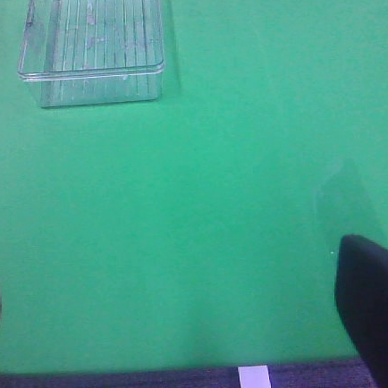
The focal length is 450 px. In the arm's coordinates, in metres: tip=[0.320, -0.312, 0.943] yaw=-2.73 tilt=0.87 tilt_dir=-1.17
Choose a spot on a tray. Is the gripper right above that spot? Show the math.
Tray: at (93, 78)
Spot straight below the gripper: (147, 356)
Error right in the picture ≈ -0.052 m
Error up in the picture ≈ 0.231 m
Picture right, in the arm's axes = (cos(yaw), sin(yaw)) = (cos(-2.73), sin(-2.73)) = (-0.916, -0.400)
Picture up, in the arm's axes = (-sin(yaw), cos(yaw)) = (0.400, -0.916)
Move = error right × picture right + error up × picture up = -0.052 × (-0.916, -0.400) + 0.231 × (0.400, -0.916) = (0.140, -0.191) m
Target = tip + move = (0.320, -0.312) + (0.140, -0.191) = (0.460, -0.503) m
Length of the move = √(0.140² + (-0.191)²) = 0.237 m
Lined up (within 0.02 m)? 0.237 ≥ 0.02, so no
